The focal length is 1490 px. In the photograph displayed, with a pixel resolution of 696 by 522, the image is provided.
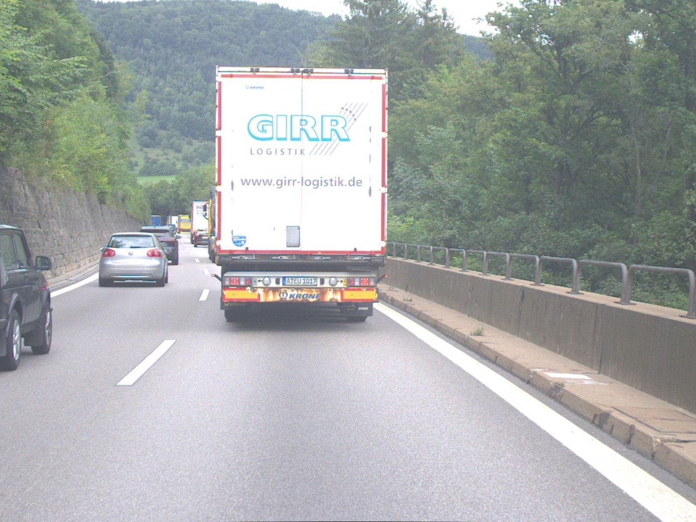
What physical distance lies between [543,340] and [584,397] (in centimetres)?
596

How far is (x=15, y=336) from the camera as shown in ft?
50.0

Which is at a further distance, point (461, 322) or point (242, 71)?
point (461, 322)

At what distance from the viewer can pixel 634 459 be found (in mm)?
10363

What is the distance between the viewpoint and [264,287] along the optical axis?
21.7m

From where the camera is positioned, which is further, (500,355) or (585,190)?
(585,190)

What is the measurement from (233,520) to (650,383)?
624 centimetres

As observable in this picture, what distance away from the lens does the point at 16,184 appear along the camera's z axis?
38223mm

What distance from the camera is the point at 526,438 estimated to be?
1121cm

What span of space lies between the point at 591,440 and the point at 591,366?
188 inches

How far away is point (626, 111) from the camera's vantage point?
41845 millimetres

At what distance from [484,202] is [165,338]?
37.8 metres

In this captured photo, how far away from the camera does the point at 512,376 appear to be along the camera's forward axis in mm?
16049

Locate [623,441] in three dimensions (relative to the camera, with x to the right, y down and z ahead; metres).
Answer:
(2.05, 1.33, 11.10)

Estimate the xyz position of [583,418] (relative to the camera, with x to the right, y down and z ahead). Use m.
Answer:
(1.96, 1.30, 12.43)

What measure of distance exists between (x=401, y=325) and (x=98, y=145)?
46.2 m

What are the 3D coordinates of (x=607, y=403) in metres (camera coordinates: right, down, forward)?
(2.17, 1.19, 12.48)

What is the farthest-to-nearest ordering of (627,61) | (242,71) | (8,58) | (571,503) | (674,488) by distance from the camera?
(627,61)
(8,58)
(242,71)
(674,488)
(571,503)

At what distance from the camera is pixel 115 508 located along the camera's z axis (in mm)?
8325

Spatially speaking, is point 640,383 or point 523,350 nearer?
point 640,383

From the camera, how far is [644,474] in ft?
31.6

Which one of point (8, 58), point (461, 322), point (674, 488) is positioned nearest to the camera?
point (674, 488)

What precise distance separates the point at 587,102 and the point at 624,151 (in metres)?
5.91
